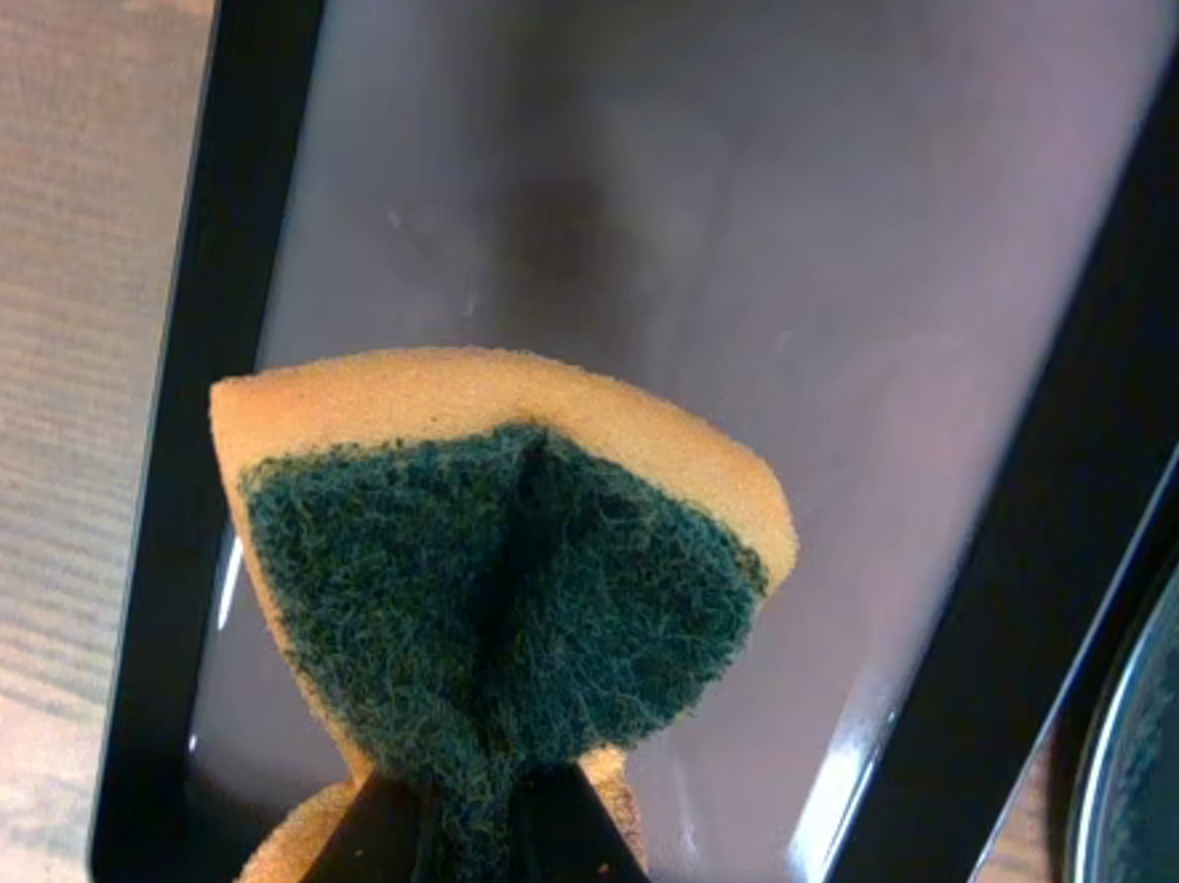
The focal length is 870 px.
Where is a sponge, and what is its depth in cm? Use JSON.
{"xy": [521, 545], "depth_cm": 8.3}
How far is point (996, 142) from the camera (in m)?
0.181
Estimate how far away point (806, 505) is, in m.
0.203
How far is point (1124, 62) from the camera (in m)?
0.176
